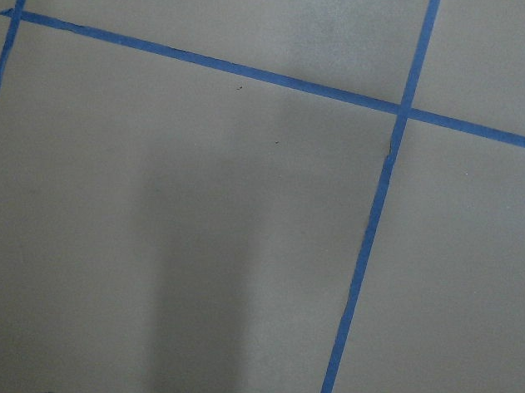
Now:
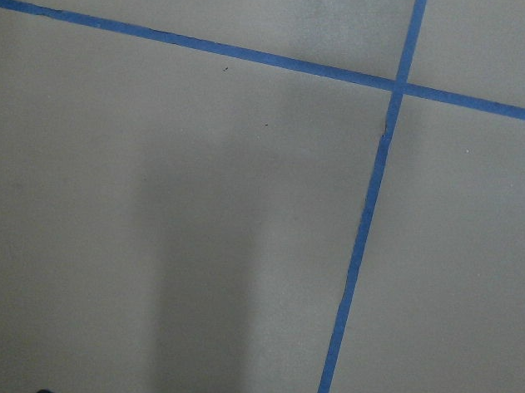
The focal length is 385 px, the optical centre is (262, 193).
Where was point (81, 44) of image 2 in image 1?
[102, 59]
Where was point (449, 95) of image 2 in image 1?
[451, 121]
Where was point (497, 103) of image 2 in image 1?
[495, 130]
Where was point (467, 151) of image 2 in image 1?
[466, 174]
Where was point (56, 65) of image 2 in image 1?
[77, 77]
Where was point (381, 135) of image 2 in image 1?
[385, 156]
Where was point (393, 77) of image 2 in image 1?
[399, 102]
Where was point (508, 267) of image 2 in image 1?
[503, 286]
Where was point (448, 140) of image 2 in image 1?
[448, 162]
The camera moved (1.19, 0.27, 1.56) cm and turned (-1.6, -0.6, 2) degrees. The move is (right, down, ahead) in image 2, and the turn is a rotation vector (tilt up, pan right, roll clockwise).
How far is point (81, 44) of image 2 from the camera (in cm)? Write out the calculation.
Match in image 1: (102, 59)
Lens distortion: small
Corrected for the turn = (102, 59) rotated by (1.6, 0.6, -2) degrees = (100, 53)
Parallax in x = 100 − 81 = 19 px
Pixels from centre = 100 − 262 = -162 px
Depth = (focal length × move right − pixels from centre × move ahead) / parallax = (385 × 1.19 − (-162) × 1.56) / 19 = (458.15 − (-252.72)) / 19 = 710.87 / 19 = 37.4 cm
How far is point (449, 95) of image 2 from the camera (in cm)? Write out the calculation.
Match in image 1: (451, 121)
Lens distortion: small
Corrected for the turn = (451, 121) rotated by (1.6, 0.6, -2) degrees = (454, 103)
Parallax in y = 103 − 95 = 8 px, too small to triangulate
Estimated depth ≈ 34.6 cm
